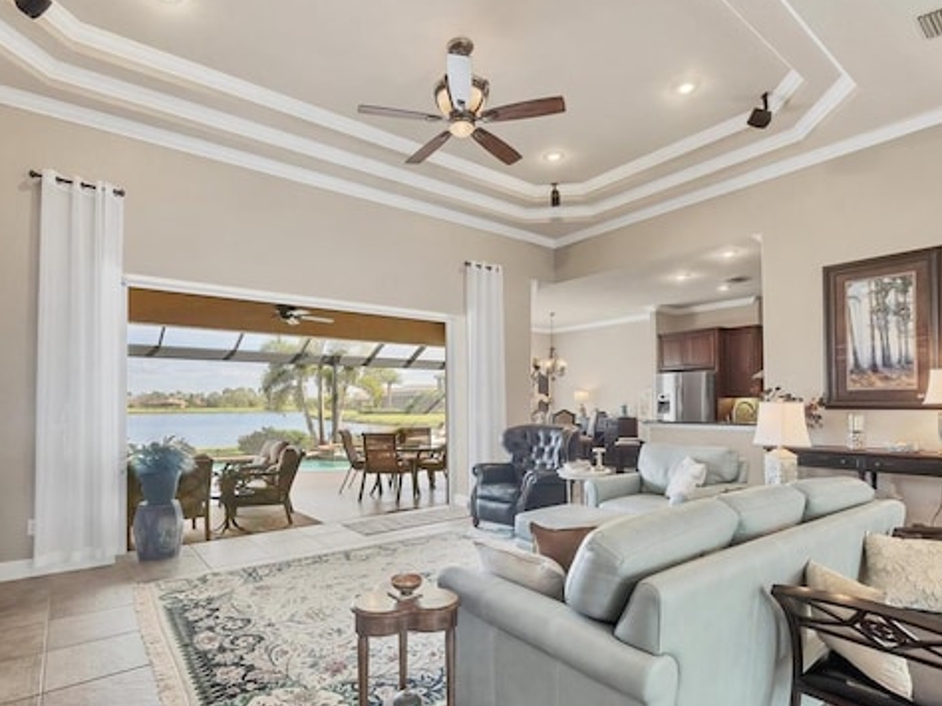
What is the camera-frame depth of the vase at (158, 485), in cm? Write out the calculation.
Edges: (137, 477), (179, 477)
Actual size across the line of sight: about 32.6 cm
Apparent size = 179 - 137 = 42 px
Focal length: about 550 px
Distance from the camera = focal length * actual size / apparent size = 550 * 32.6 / 42 = 426.9 cm
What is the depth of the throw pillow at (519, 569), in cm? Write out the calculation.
Edges: (474, 545), (565, 582)
Actual size across the line of sight: about 33.0 cm
Apparent size = sqrt((565 - 474)^2 + (582 - 545)^2) = 98 px
Distance from the camera = focal length * actual size / apparent size = 550 * 33.0 / 98 = 185.2 cm
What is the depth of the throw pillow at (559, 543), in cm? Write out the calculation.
Edges: (529, 528), (595, 528)
Actual size across the line of sight: about 23.9 cm
Apparent size = 595 - 529 = 66 px
Distance from the camera = focal length * actual size / apparent size = 550 * 23.9 / 66 = 199.2 cm
